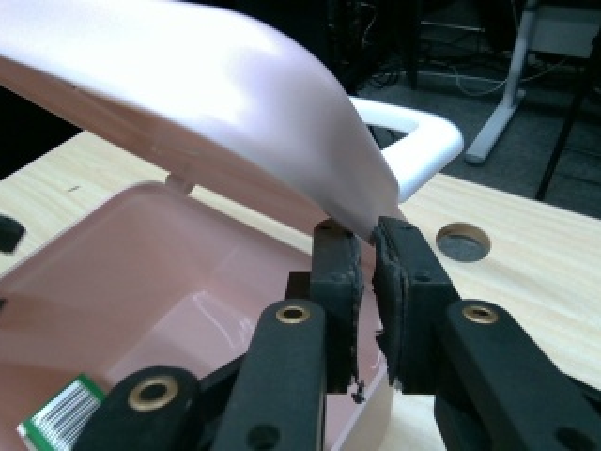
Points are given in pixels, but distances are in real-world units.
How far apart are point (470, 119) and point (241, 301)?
1.494 meters

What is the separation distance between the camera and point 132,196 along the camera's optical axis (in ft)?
0.953

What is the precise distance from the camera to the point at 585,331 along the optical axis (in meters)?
0.296

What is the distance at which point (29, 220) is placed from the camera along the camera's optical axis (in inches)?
19.01

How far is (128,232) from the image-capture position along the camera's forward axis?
300mm

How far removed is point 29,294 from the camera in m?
0.260

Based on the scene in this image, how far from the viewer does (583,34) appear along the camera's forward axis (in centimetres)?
125.5

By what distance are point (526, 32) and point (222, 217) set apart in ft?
4.882

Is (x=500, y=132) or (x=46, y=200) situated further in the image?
(x=500, y=132)

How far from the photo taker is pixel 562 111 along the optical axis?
151.4 cm

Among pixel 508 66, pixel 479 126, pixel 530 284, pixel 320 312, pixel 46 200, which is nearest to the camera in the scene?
pixel 320 312

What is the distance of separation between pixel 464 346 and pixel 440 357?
0.014 metres

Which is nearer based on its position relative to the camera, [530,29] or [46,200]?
[46,200]

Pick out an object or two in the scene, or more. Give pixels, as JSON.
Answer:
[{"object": "white handle", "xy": [416, 139]}]

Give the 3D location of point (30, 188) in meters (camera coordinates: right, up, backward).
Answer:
(-0.334, 0.046, -0.527)

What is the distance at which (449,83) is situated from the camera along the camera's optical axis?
176.5cm

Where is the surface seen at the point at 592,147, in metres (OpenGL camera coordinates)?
(1.022, 0.273, -1.356)

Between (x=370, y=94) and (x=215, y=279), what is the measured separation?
159.5 cm
